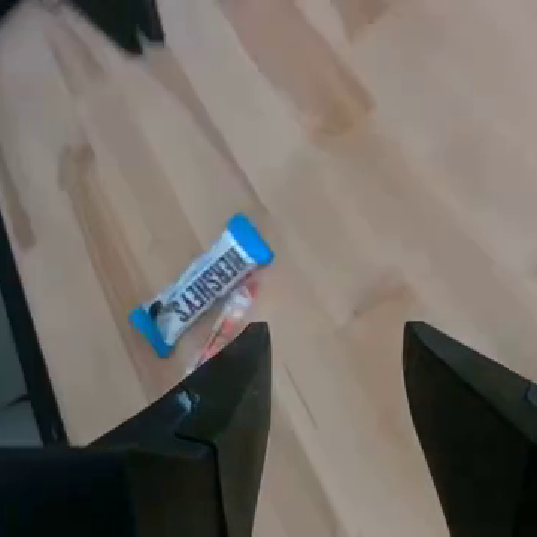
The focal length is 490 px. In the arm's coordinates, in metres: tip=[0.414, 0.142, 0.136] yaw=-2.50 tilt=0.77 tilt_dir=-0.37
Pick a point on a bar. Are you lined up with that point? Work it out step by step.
Bar: at (203, 288)
Going straight down, the gripper lands at: (457, 375)
Gap right in the picture ≈ -0.131 m
Gap up in the picture ≈ 0.050 m
Picture right, in the arm's axes = (cos(yaw), sin(yaw)) = (cos(-2.50), sin(-2.50)) = (-0.801, -0.598)
Picture up, in the arm's axes = (-sin(yaw), cos(yaw)) = (0.598, -0.801)
Move = gap right × picture right + gap up × picture up = -0.131 × (-0.801, -0.598) + 0.050 × (0.598, -0.801) = (0.135, 0.038) m
New position = tip + move = (0.414, 0.142) + (0.135, 0.038) = (0.549, 0.180) m
Length of the move = √(0.135² + 0.038²) = 0.140 m
Lined up (within 0.02 m)? 0.140 ≥ 0.02, so no
